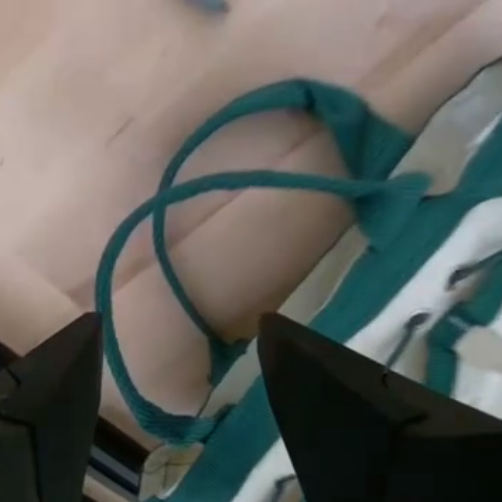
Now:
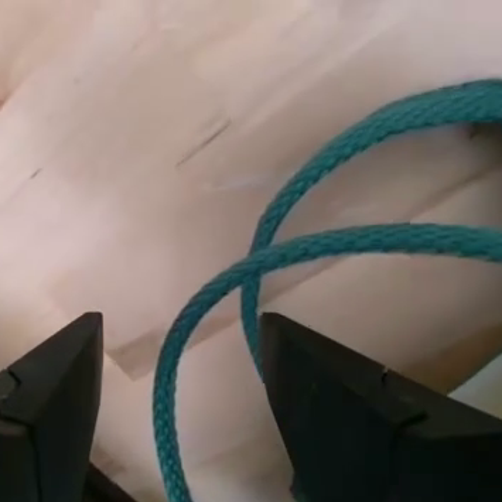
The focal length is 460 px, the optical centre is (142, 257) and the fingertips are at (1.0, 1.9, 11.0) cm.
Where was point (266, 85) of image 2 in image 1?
[155, 90]
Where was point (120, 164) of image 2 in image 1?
[60, 152]
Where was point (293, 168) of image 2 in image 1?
[179, 145]
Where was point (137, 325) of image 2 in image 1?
[83, 270]
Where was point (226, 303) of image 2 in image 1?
[143, 246]
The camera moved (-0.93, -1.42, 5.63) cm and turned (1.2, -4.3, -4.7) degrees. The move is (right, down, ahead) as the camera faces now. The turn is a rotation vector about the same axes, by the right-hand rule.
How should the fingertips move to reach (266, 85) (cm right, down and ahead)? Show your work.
Same point in image 1: (155, 90)
Lens distortion: small
With the camera's turn undone = (155, 90) rotated by (-1.2, 4.3, 4.7) degrees = (203, 103)
Disparity in x = 203 - 266 = -63 px
Pixels from centre = 203 - 142 = 61 px
Depth = (focal length × move right - pixels from centre × move ahead) / disparity = (460 × (-0.93) - 61 × 5.63) / (-63) = (-427.8 - 343.43) / (-63) = -771.23 / (-63) = 12.2 cm
Right of the camera = (x - centre x) × depth / focal length = (266 - 142) × 12.2 / 460 = 3.3 cm
Down from the camera = (y - centre y) × depth / focal length = (85 - 257) × 12.2 / 460 = -4.6 cm
From the fingertips = (right, down, depth) - fingertips = (3.3, -4.6, 12.2) - (1.0, 1.9, 11.0) = (2.3, -6.5, 1.2) cm
Is that point where the fingertips would close? no
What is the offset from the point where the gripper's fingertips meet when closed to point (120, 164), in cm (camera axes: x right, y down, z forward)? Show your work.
Same point in image 1: (60, 152)
Lens distortion: small, but the point shifts too little to triangulate reliably
Estimated depth ≈ 13.1 cm
Right of the camera = (x - centre x) × depth / focal length = (120 - 142) × 13.1 / 460 = -0.6 cm
Down from the camera = (y - centre y) × depth / focal length = (164 - 257) × 13.1 / 460 = -2.6 cm
From the fingertips = (right, down, depth) - fingertips = (-0.6, -2.6, 13.1) - (1.0, 1.9, 11.0) = (-1.6, -4.5, 2.1) cm
Is that point where the fingertips would close? no
